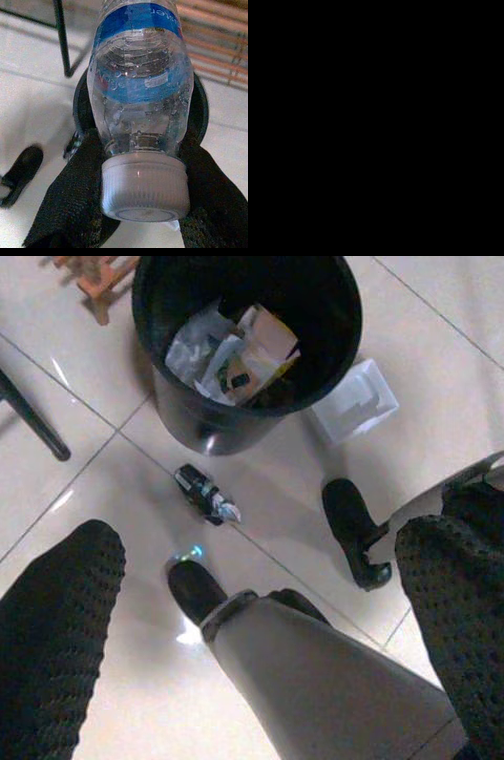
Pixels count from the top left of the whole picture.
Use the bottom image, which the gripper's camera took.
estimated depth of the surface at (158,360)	42.4 cm
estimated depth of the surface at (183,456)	64.9 cm
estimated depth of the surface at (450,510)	42.6 cm
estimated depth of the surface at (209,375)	56.9 cm
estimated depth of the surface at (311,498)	68.8 cm
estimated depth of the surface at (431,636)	9.1 cm
